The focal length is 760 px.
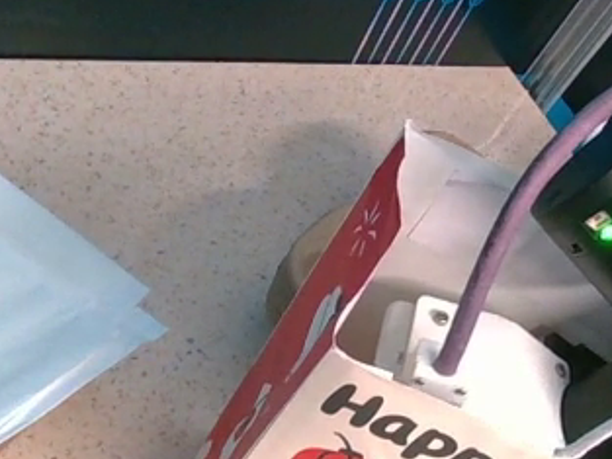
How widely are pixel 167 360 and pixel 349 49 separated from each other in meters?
0.385

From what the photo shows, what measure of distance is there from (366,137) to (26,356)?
1.275 ft

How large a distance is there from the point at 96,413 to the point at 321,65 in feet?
1.360

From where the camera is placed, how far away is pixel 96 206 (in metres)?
0.538

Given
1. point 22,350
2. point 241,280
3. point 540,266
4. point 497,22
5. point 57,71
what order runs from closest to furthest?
point 540,266
point 22,350
point 241,280
point 57,71
point 497,22

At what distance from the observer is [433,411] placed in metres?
0.206

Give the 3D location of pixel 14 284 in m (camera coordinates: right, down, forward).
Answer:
(-0.147, 0.029, 0.414)

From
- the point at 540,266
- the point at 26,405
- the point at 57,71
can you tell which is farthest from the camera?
the point at 57,71

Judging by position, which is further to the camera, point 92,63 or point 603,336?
point 92,63

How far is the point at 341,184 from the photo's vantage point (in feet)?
2.114

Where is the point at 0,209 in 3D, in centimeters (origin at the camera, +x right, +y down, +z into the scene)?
(-15.7, -0.9, 42.6)

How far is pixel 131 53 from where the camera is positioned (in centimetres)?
63.9

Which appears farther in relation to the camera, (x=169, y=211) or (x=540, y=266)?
(x=169, y=211)

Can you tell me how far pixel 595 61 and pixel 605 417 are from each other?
2.298ft

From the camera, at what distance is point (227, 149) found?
0.618m

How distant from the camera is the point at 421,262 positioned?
281 mm

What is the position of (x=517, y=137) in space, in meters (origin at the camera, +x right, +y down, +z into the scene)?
(0.225, -0.098, 0.795)

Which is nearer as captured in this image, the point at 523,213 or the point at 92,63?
the point at 523,213

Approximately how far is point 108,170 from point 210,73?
151 millimetres

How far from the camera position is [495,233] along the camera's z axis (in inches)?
8.85

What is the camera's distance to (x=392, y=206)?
245 mm

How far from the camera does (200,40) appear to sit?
0.658 meters

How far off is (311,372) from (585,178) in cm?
9.8
